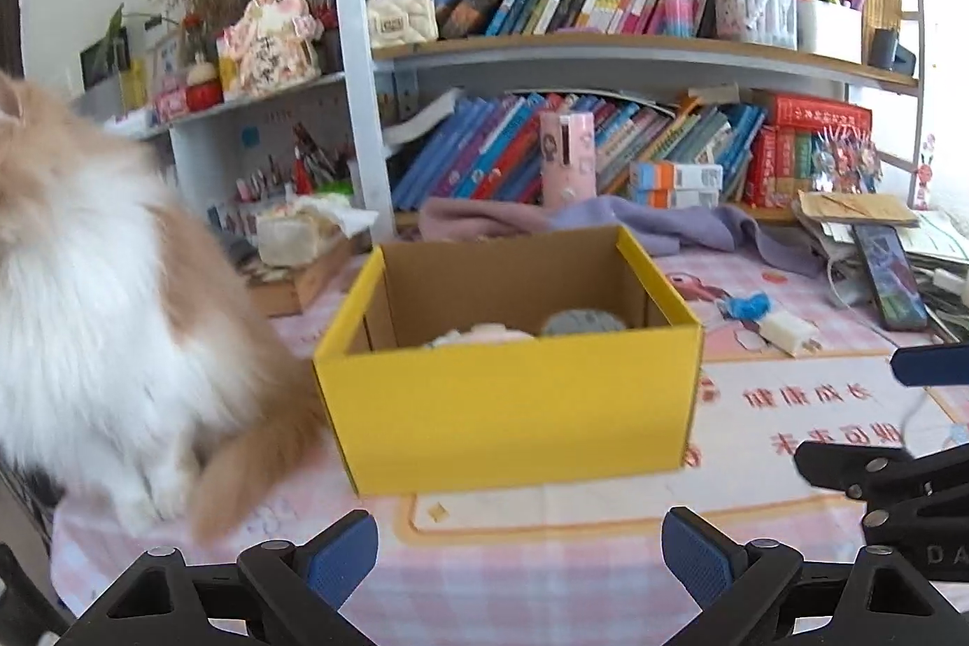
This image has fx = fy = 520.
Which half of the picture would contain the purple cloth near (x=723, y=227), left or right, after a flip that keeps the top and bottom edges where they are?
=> left
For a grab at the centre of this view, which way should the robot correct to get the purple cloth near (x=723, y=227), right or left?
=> right
